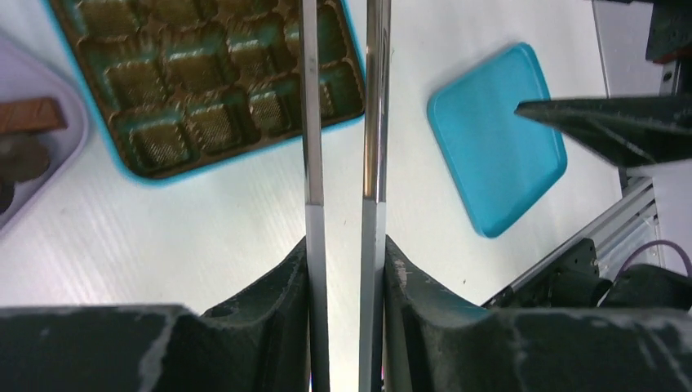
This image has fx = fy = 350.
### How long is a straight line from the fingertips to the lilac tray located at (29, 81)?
about 23.4 cm

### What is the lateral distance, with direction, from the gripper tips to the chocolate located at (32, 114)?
left by 19.2 cm

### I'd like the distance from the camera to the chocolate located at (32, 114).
about 21.3 cm

